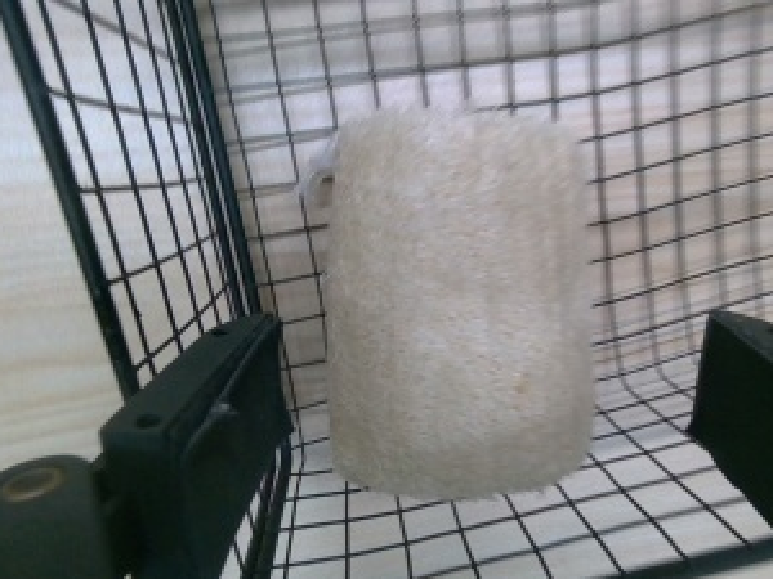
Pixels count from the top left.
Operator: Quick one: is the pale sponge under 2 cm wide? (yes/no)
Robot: No
